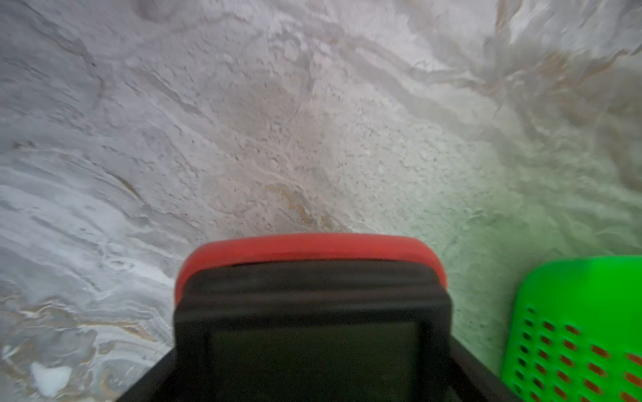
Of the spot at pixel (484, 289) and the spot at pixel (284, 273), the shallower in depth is the spot at pixel (284, 273).
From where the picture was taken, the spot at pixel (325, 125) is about 14.3 cm away.
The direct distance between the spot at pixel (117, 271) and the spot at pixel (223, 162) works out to 8.4 cm.
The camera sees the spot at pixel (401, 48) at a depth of 14.8 cm.
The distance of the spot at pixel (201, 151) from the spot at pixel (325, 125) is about 7.7 cm.
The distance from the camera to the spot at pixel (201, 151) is 13.6 cm.
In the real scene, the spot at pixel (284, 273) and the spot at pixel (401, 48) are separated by 15.6 cm, point to point.
